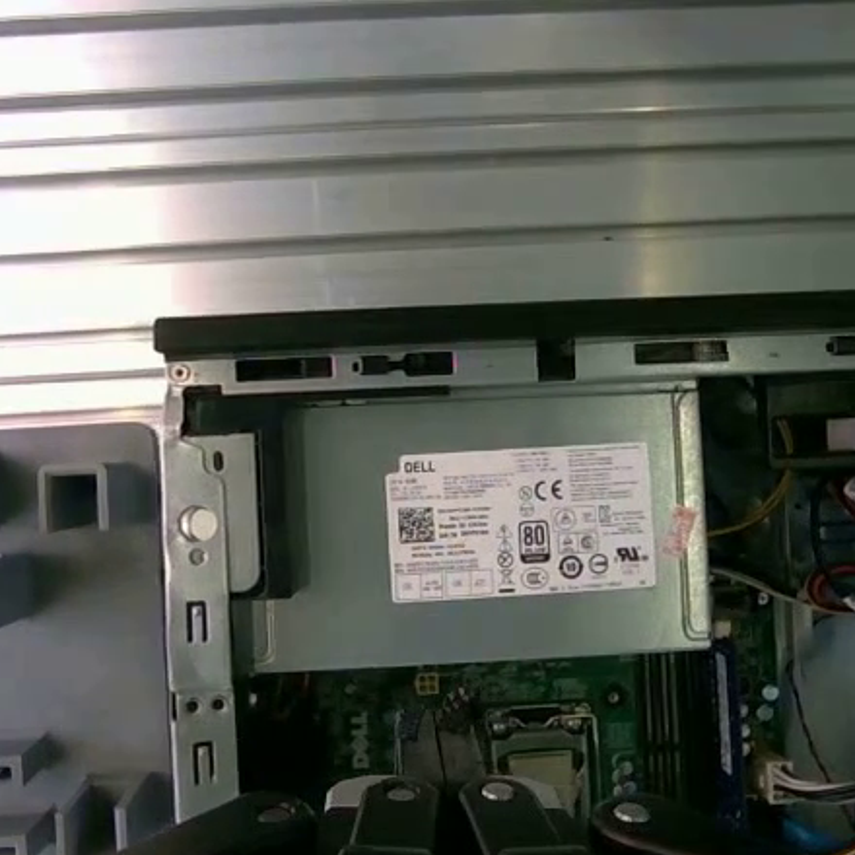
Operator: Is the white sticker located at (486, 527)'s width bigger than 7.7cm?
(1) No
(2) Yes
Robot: 1
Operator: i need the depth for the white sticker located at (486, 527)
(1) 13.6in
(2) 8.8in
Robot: 2
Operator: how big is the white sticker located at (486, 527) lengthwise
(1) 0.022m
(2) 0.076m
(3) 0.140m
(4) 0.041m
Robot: 2
